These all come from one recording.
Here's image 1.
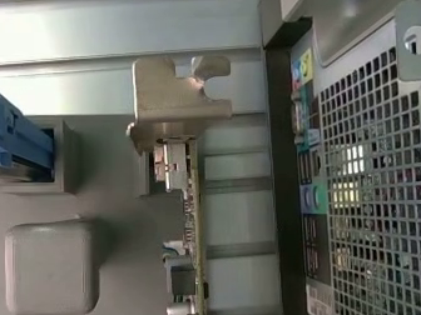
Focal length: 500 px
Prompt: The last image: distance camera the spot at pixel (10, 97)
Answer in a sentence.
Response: The spot at pixel (10, 97) has a depth from the camera of 293 mm.

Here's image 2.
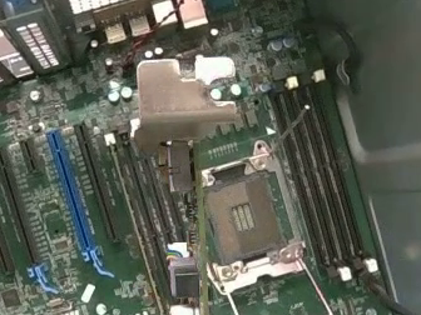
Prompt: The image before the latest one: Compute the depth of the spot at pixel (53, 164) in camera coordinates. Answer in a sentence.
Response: In camera coordinates, the spot at pixel (53, 164) has a depth of 249 mm.

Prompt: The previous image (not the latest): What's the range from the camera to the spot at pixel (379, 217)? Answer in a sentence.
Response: The distance from the camera to the spot at pixel (379, 217) is 201 mm.

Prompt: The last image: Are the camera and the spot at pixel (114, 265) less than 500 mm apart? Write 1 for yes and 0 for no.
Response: 1

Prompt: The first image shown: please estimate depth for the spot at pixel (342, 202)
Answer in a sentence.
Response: Seen from the camera, the spot at pixel (342, 202) lies at a depth of 235 mm.

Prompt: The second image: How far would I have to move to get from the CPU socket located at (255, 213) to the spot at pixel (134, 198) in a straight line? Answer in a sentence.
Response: A string stretched from the CPU socket located at (255, 213) to the spot at pixel (134, 198) would measure 89 mm.

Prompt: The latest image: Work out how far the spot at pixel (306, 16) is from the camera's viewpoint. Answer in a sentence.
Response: The spot at pixel (306, 16) has a depth from the camera of 389 mm.

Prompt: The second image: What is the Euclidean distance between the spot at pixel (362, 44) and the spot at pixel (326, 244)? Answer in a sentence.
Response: The direct distance between the spot at pixel (362, 44) and the spot at pixel (326, 244) works out to 142 mm.

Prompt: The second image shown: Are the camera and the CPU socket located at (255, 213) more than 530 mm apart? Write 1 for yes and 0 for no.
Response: 0

